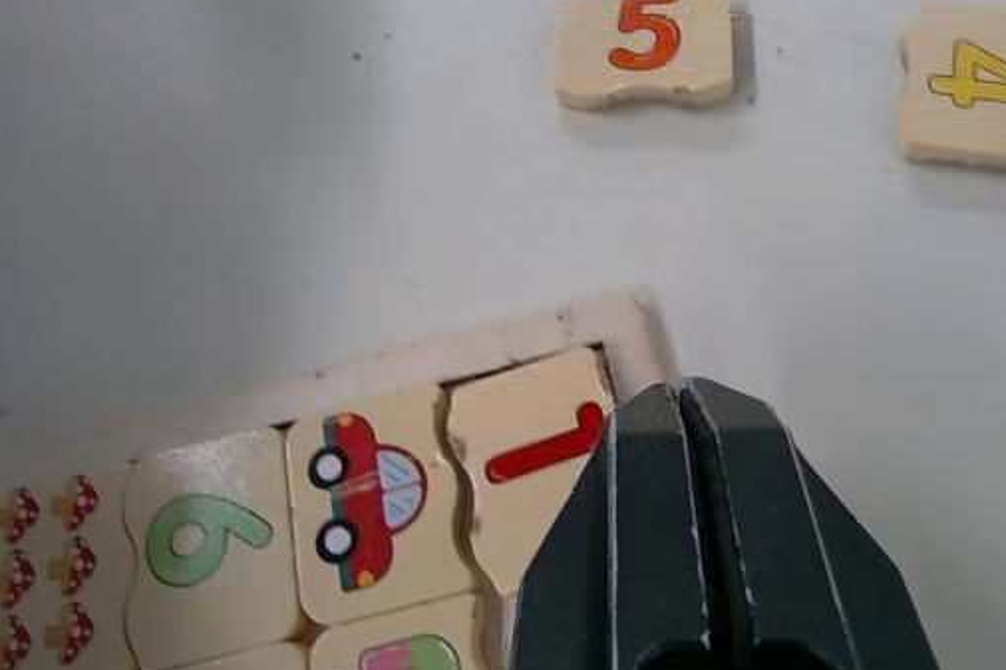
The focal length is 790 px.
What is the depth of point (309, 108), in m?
0.16
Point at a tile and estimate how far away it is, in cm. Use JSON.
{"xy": [207, 503], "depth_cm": 13.2}
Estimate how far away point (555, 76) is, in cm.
15.8
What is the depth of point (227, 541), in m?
0.13
